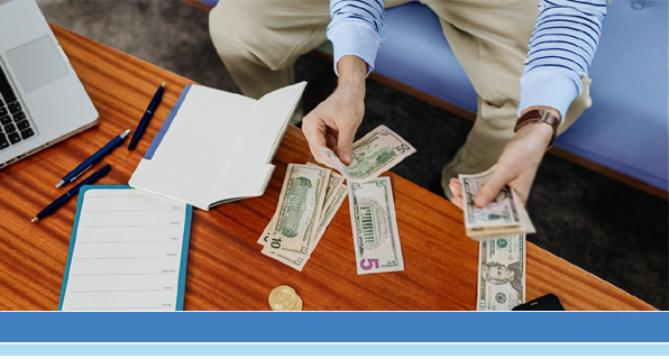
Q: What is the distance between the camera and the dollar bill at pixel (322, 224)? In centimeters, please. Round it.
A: approximately 74 centimeters
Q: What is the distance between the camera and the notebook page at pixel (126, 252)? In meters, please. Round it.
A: approximately 0.71 meters
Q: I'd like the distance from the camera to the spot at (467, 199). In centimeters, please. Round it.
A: approximately 67 centimeters
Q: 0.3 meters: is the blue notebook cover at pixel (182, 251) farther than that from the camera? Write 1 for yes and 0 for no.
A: 1
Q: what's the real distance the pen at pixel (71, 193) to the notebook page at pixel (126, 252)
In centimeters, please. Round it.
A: approximately 13 centimeters
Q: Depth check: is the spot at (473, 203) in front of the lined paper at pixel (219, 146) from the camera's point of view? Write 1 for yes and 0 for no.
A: 1
